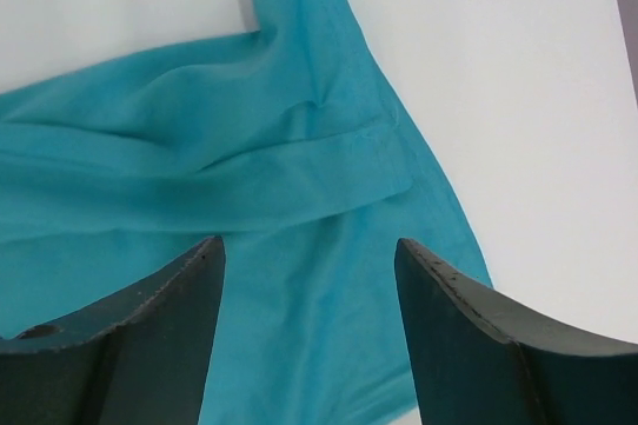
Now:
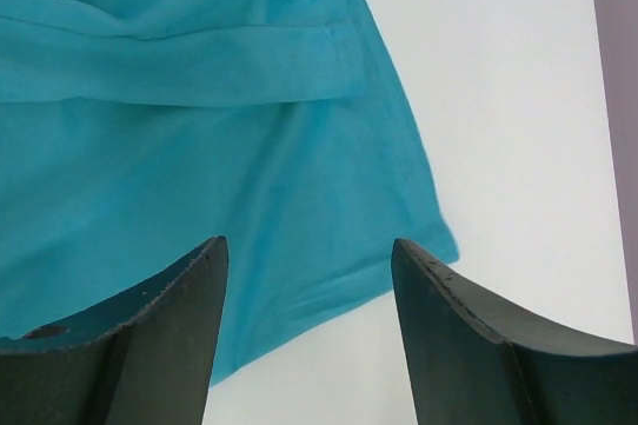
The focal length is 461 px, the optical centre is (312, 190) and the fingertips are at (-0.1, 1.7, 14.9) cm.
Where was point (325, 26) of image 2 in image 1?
[360, 128]
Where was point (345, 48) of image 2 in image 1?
[383, 147]
